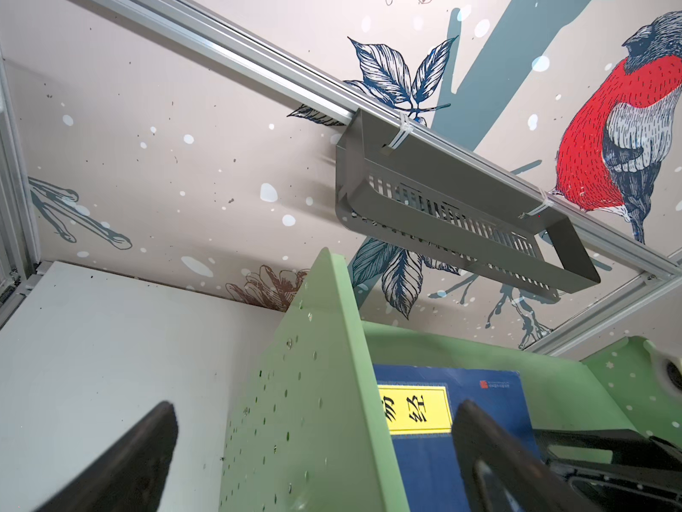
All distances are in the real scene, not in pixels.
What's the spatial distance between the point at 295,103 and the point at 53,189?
approx. 38.1 cm

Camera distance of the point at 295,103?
approx. 37.9 cm

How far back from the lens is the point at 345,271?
approx. 21.1 cm

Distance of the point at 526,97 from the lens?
approx. 43.4 cm

